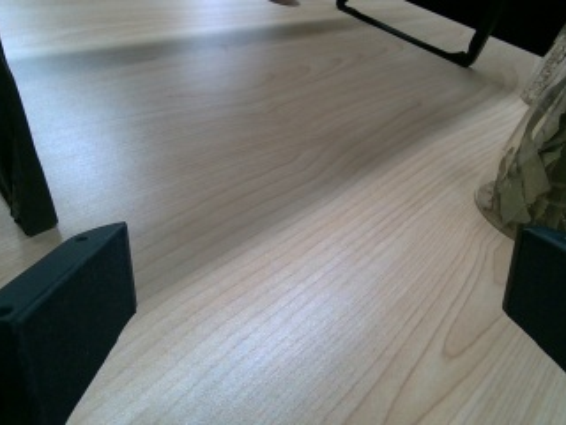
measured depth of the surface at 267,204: 0.231 meters
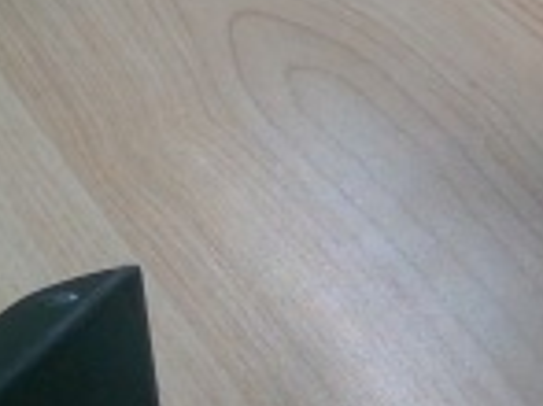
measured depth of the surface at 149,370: 0.085 meters
